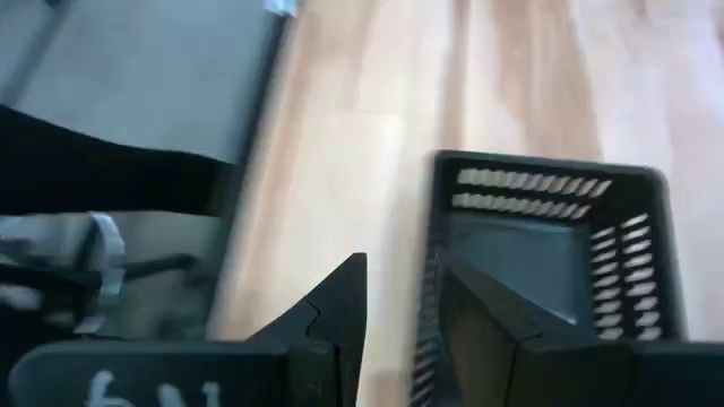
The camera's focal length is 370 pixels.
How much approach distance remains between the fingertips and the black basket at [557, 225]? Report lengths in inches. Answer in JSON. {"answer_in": 4.5}
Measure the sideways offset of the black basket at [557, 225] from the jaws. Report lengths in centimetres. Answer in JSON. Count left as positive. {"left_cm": -11.0}
